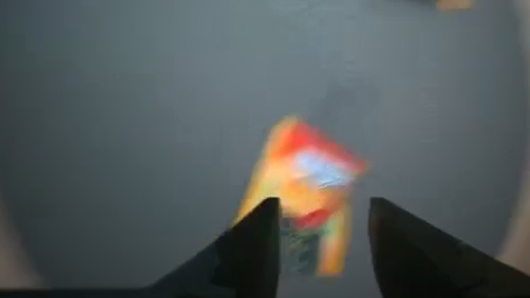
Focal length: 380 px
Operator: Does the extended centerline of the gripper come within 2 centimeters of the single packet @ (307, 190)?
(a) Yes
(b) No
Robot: b
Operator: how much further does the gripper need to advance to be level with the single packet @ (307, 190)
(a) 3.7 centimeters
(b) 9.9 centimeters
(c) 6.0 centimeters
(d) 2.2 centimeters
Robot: b
